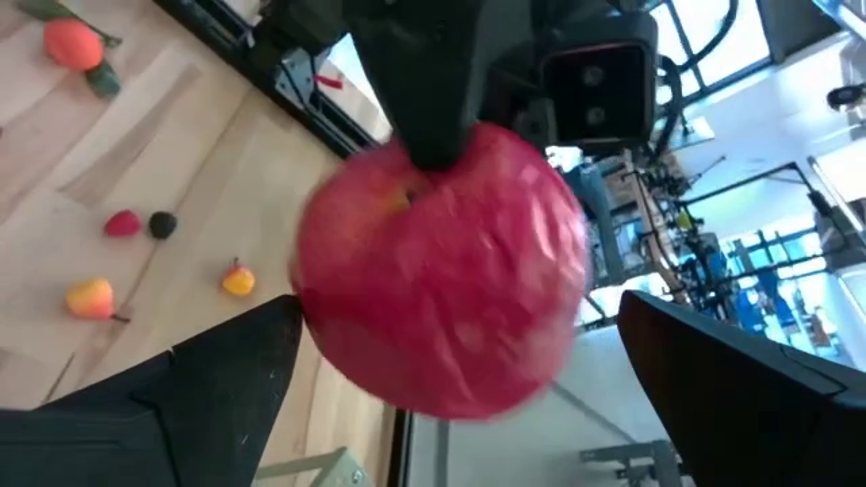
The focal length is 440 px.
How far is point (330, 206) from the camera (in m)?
0.100
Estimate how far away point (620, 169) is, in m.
3.856
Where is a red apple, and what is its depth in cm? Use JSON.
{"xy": [440, 276], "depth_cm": 8.9}
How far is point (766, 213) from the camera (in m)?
3.836
